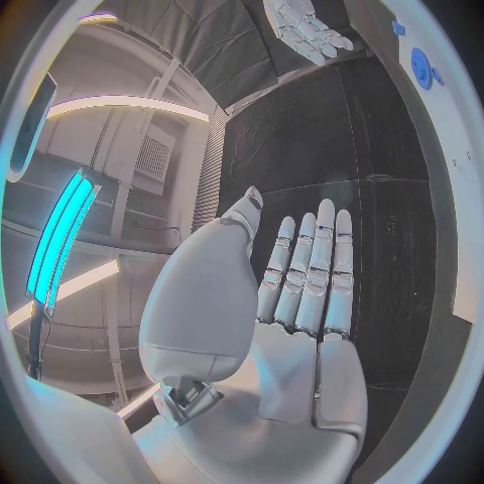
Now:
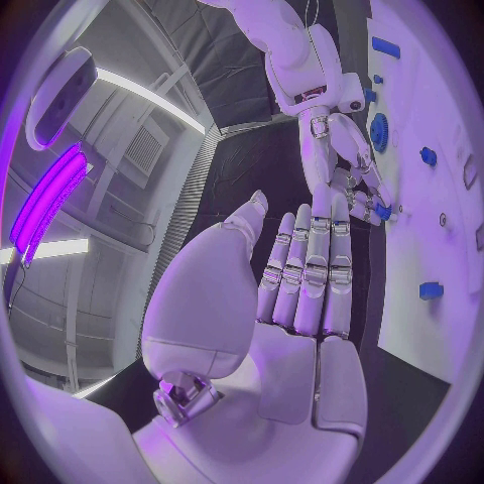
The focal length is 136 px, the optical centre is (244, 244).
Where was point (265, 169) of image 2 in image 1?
[284, 135]
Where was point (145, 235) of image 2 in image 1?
[172, 239]
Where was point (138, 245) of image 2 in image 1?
[167, 250]
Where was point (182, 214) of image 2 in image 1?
[203, 208]
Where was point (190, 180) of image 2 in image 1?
[205, 172]
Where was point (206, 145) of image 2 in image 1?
[214, 132]
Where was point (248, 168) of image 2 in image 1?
[265, 140]
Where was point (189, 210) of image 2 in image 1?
[210, 202]
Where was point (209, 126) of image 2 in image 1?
[212, 111]
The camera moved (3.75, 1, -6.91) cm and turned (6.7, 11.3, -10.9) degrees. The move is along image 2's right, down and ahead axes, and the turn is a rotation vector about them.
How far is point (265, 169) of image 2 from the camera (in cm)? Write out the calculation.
Same point in image 1: (284, 135)
Lens distortion: too large to triangulate
Estimated depth ≈ 93.6 cm
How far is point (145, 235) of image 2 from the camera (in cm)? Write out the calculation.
Same point in image 1: (172, 239)
Lens distortion: too large to triangulate
Estimated depth ≈ 173.7 cm
